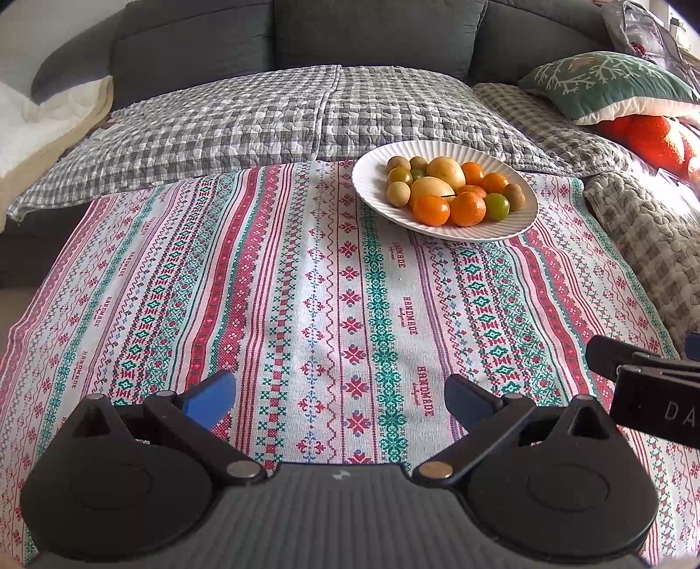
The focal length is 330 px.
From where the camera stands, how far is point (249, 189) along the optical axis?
0.393 m

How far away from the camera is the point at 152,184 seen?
16.82 inches

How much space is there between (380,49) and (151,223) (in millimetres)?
721

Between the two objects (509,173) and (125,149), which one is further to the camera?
(125,149)

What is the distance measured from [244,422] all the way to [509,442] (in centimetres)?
17.7

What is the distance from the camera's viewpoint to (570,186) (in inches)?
13.79

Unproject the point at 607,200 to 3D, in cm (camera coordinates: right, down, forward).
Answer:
(37.6, -13.9, 32.7)

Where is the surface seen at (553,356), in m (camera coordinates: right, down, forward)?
(0.173, 0.047, 0.223)

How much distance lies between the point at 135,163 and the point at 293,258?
0.368m

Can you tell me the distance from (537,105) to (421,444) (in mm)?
764

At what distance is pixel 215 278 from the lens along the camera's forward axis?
294 millimetres

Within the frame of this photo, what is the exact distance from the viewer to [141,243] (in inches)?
13.35

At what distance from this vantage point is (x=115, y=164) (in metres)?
0.431

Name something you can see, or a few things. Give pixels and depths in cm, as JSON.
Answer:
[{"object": "white ribbed plate", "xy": [376, 174], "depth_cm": 35.4}, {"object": "grey sofa", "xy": [350, 34], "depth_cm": 64.6}]

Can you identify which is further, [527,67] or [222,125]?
[527,67]

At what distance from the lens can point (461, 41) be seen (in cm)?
62.3

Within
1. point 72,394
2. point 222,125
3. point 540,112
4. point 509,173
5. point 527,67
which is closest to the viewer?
point 72,394

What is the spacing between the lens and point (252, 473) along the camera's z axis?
59mm
